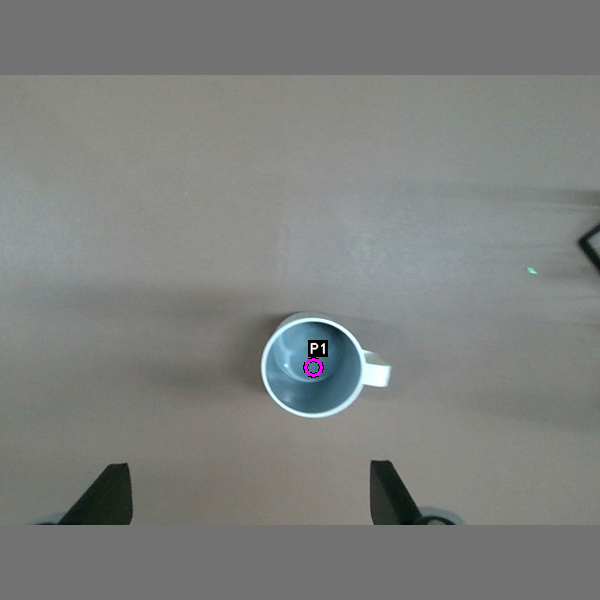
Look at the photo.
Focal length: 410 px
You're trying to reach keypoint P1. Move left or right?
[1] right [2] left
1
